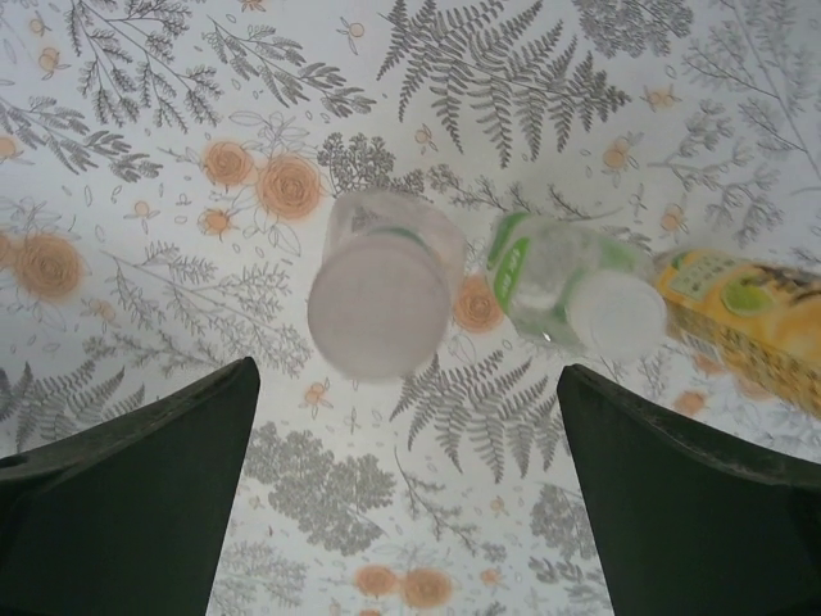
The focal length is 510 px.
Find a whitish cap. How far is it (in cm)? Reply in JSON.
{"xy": [379, 306], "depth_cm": 13.4}
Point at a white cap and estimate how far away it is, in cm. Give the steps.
Position in the image: (618, 316)
Edge pixels: (566, 315), (666, 315)
Apparent span = 666 - 566 = 100 px
Real span ~ 3.6 cm
Depth = focal length * real span / apparent span = 510 * 3.6 / 100 = 18.4 cm
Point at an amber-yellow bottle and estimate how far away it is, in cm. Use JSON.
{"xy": [744, 308], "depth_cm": 24.3}
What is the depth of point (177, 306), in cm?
34.4
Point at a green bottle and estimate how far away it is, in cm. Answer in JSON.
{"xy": [539, 273], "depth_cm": 22.9}
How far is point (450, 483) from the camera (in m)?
0.381
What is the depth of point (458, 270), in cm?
34.1
